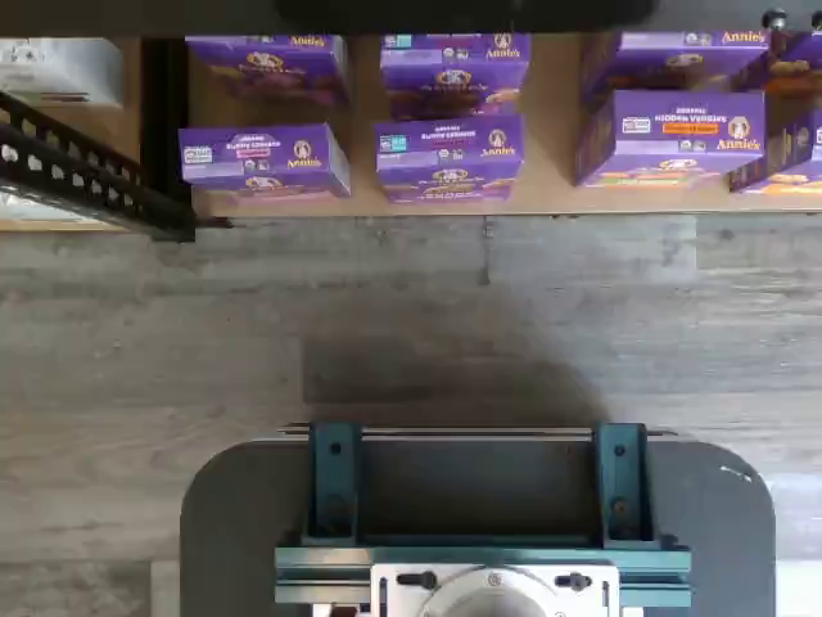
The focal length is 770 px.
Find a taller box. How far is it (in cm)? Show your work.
Position in the image: (438, 76)
Edges: (383, 77), (524, 75)
Apparent size = sqrt((524 - 383)^2 + (77 - 75)^2) = 141 px
Physical size ≈ 13.7 cm
Distance from the camera = focal length * physical size / apparent size = 770 * 13.7 / 141 = 74.8 cm
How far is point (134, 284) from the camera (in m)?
1.013
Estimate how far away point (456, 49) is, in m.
0.720
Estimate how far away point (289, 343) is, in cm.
100.7
